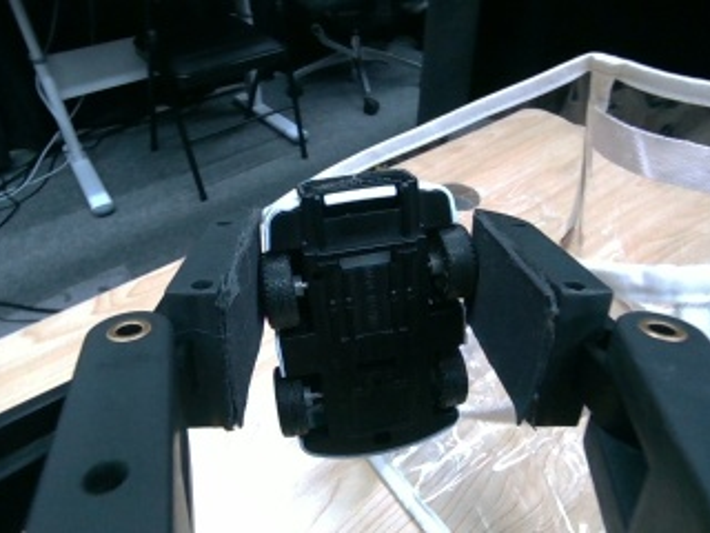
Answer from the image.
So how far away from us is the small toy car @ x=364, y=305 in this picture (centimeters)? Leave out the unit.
10.6
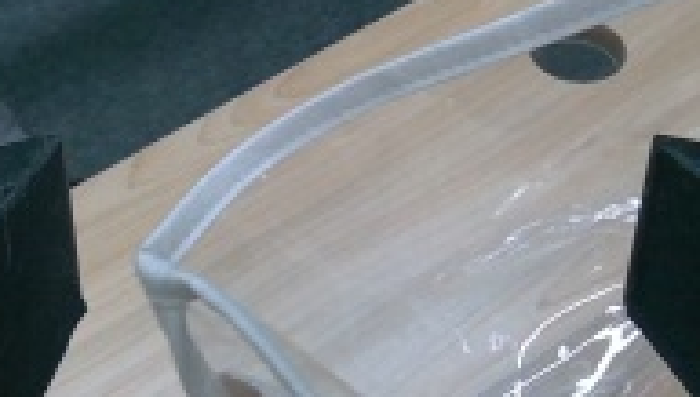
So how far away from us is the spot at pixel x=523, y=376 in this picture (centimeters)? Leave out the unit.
31.3
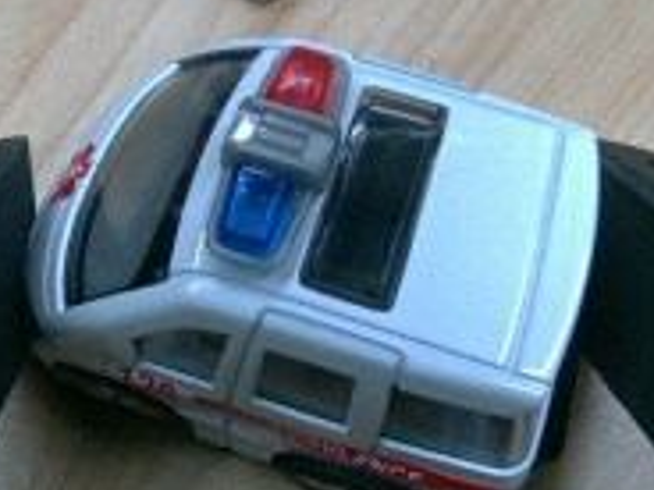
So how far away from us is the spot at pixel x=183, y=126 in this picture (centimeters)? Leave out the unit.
8.9
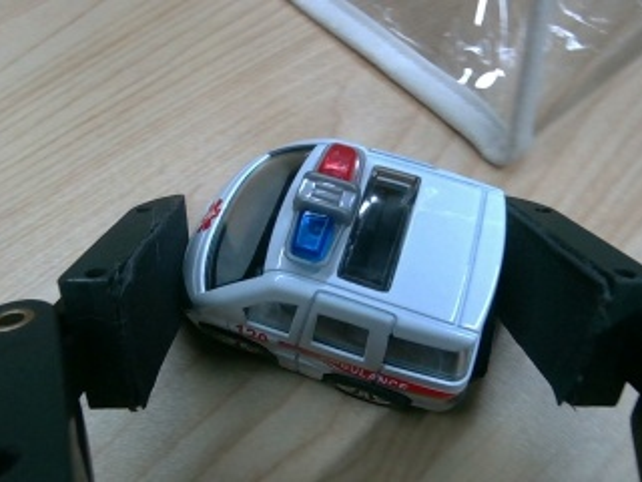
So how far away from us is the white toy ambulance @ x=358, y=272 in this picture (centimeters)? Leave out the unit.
7.8
